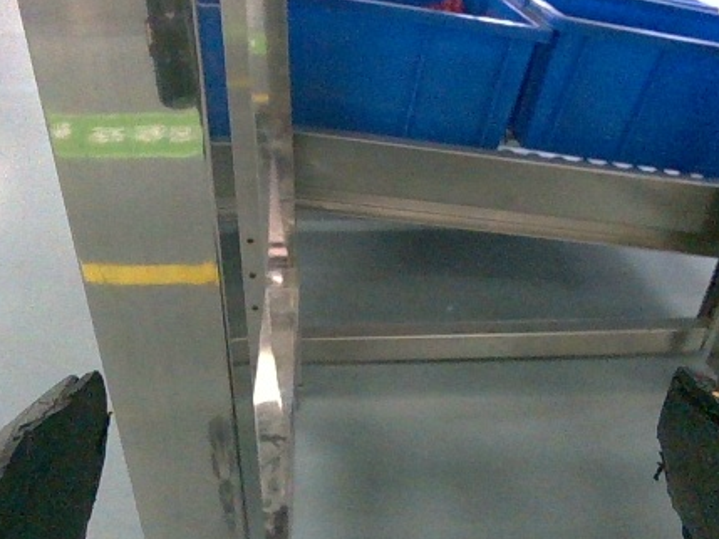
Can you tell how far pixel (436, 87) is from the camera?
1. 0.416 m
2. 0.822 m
2
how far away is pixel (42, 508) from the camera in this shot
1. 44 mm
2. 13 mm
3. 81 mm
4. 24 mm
3
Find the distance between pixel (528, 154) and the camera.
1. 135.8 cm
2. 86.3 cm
2
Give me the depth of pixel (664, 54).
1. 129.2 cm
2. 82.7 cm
2
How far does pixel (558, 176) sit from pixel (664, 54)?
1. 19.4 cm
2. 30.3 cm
1
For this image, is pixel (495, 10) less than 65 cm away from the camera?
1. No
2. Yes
1
